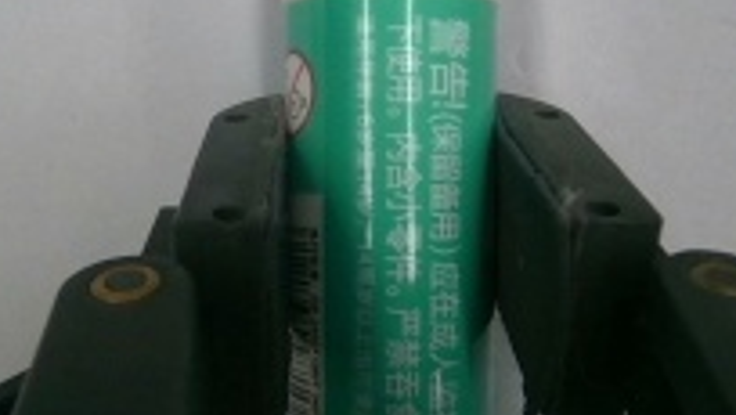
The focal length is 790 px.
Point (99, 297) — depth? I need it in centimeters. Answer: about 6.7cm
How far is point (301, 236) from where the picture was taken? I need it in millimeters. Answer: about 82mm
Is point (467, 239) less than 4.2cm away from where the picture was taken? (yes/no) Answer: no
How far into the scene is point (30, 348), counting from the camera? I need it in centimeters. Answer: about 10.8cm
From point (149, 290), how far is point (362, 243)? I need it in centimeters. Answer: about 2.2cm
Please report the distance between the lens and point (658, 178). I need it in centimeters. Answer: about 10.9cm
